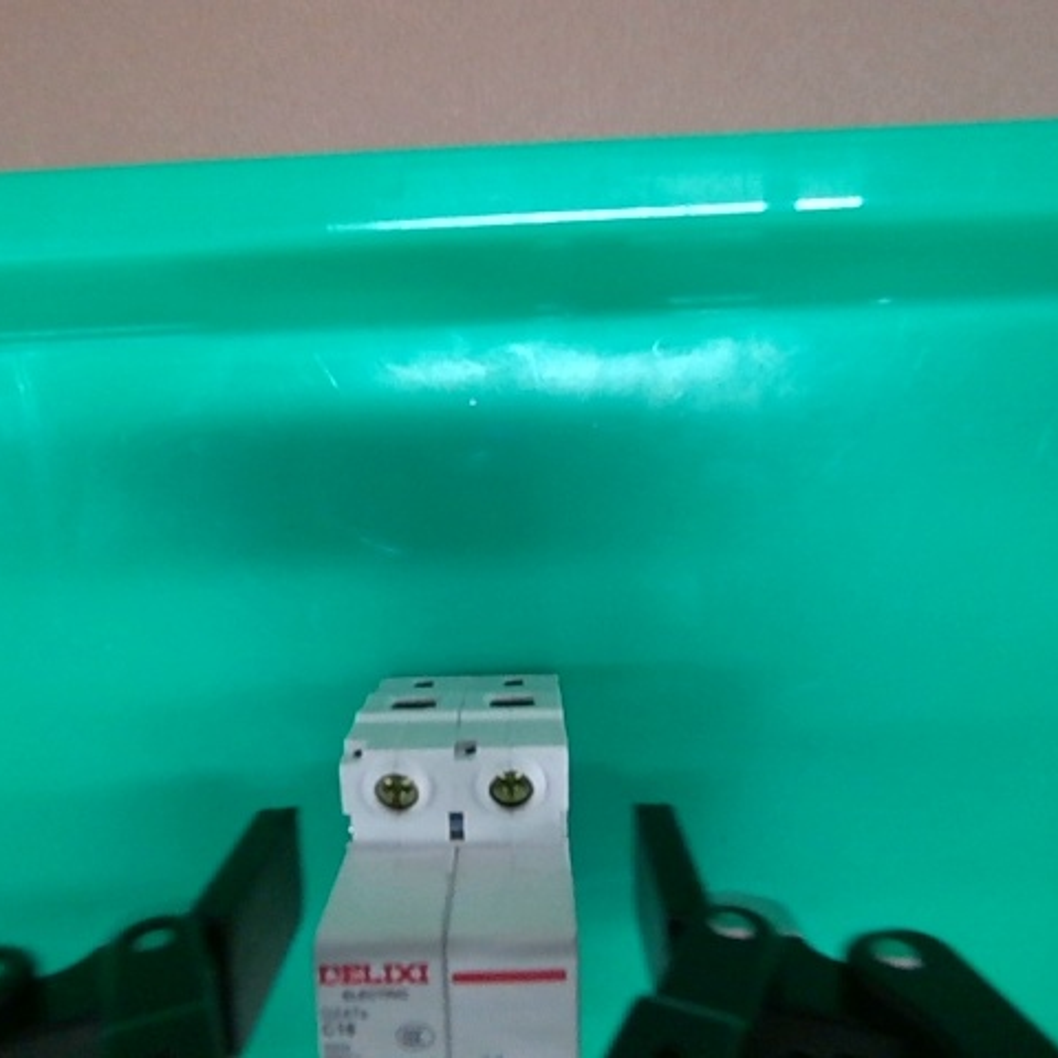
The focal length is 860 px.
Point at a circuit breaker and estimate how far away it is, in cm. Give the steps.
Location: (452, 871)
Edge pixels: (342, 866), (569, 866)
Span in pixels = 569 - 342 = 227 px
True span ~ 3.5 cm
Distance = focal length * true span / span in pixels = 860 * 3.5 / 227 = 13.3 cm
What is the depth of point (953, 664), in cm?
17.4
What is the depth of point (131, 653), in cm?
17.4
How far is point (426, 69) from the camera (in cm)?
15.7
